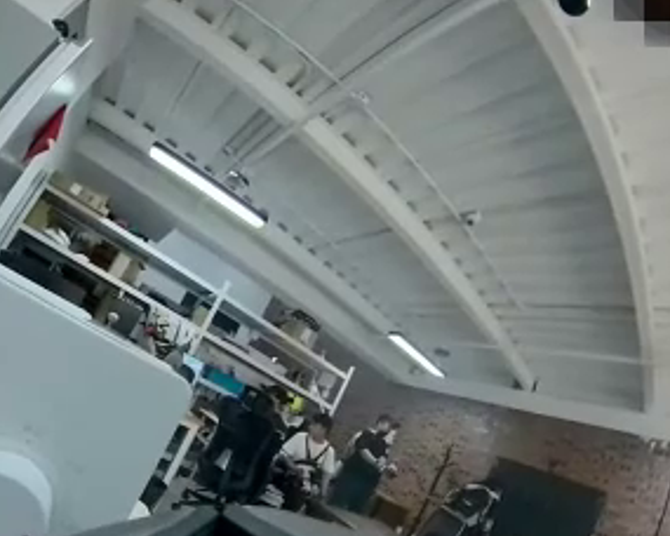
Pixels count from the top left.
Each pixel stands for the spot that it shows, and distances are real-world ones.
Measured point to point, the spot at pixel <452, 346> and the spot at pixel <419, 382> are 68 centimeters apart.
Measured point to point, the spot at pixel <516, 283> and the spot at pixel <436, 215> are 90 centimeters apart.
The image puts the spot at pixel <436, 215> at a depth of 260 centimeters.
